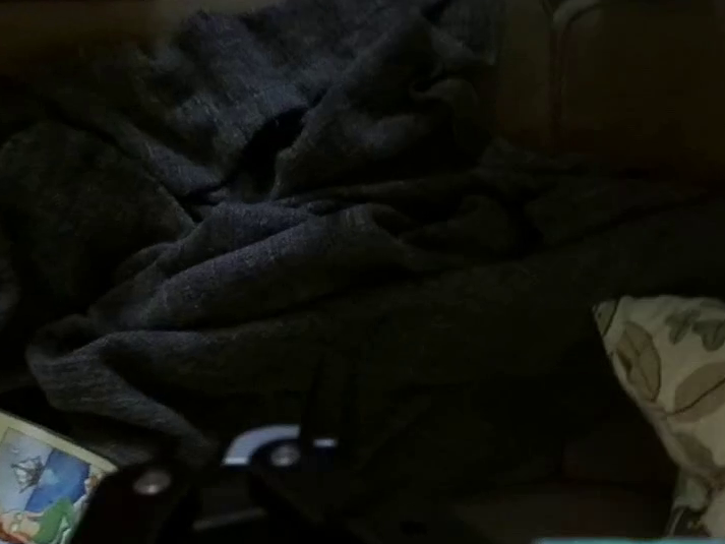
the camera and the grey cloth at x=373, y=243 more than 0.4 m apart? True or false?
True

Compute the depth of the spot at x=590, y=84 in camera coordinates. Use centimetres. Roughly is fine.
Roughly 76 cm.

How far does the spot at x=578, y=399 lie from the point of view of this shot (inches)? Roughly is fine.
About 31 in from the camera.

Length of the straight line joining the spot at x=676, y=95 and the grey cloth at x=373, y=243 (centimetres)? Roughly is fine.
Roughly 36 cm.

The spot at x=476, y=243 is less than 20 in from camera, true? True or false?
False

